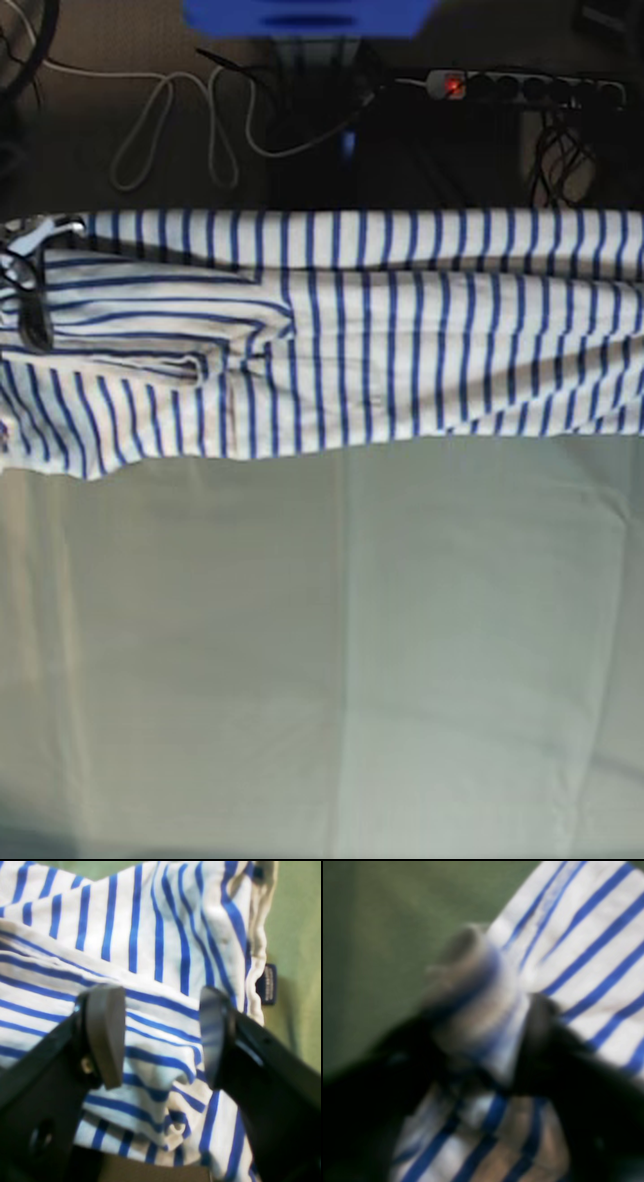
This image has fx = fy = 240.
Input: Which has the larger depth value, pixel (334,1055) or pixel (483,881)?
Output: pixel (483,881)
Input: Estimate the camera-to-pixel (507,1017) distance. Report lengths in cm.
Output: 9.7cm
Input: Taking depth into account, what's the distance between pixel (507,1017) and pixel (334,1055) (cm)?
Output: 8.1cm
